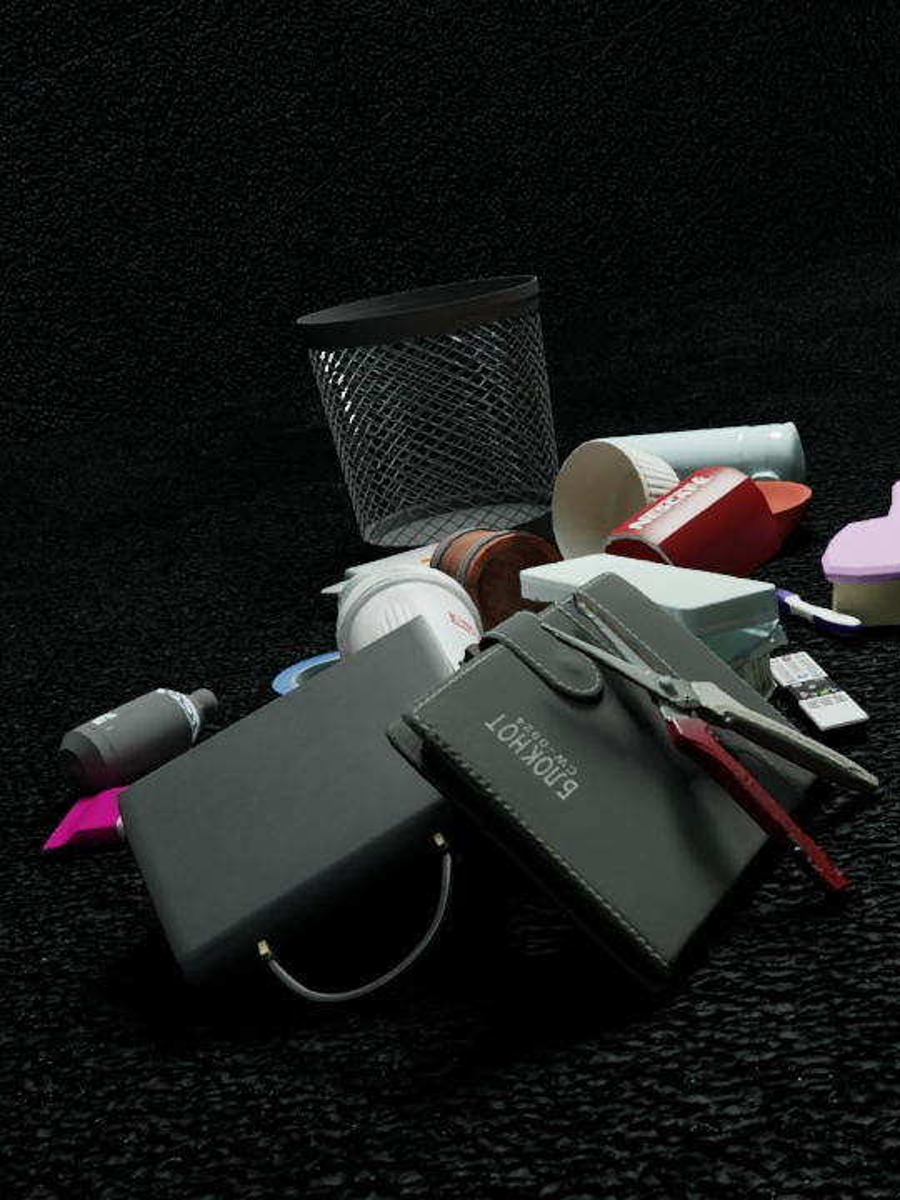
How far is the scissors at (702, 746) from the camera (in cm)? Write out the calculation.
Edge pixels: (546, 623), (844, 890)
Real size parallel to the image plane ≈ 19.2 cm
Size in the image = sqrt((844 - 546)^2 + (890 - 623)^2) = 400 px
Focal length ≈ 1530 px
Depth = focal length * real size / size in the image = 1530 * 19.2 / 400 = 73.4 cm
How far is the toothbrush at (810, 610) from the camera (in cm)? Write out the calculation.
Edge pixels: (774, 598), (861, 632)
Real size parallel to the image plane ≈ 6.6 cm
Size in the image = sqrt((861 - 774)^2 + (632 - 598)^2) = 93 px
Depth = focal length * real size / size in the image = 1530 * 6.6 / 93 = 108.6 cm
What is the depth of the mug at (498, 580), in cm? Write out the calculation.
Edge pixels: (429, 559), (560, 559)
Real size parallel to the image plane ≈ 9.9 cm
Size in the image = 560 - 429 = 131 px
Depth = focal length * real size / size in the image = 1530 * 9.9 / 131 = 115.6 cm
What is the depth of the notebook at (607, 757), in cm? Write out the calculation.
Edge pixels: (486, 641), (742, 878)
Real size parallel to the image plane ≈ 16.6 cm
Size in the image = sqrt((742 - 486)^2 + (878 - 641)^2) = 349 px
Depth = focal length * real size / size in the image = 1530 * 16.6 / 349 = 72.8 cm
